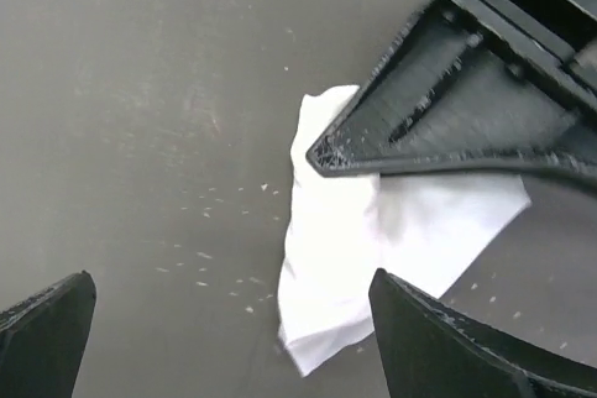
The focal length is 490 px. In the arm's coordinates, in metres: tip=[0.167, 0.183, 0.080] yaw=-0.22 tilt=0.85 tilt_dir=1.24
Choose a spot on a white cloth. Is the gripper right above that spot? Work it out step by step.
White cloth: pixel (420, 229)
Going straight down, the gripper lands at: (212, 261)
Offset right in the picture ≈ 0.094 m
Offset up in the picture ≈ 0.016 m
Picture right, in the arm's axes = (cos(yaw), sin(yaw)) = (cos(-0.22), sin(-0.22)) = (0.976, -0.218)
Picture up, in the arm's axes = (-sin(yaw), cos(yaw)) = (0.218, 0.976)
Move = offset right × picture right + offset up × picture up = 0.094 × (0.976, -0.218) + 0.016 × (0.218, 0.976) = (0.095, -0.005) m
New position = tip + move = (0.167, 0.183) + (0.095, -0.005) = (0.262, 0.178) m
Distance to move = √(0.095² + (-0.005)²) = 0.095 m
Lined up (within 0.02 m)? 0.095 ≥ 0.02, so no
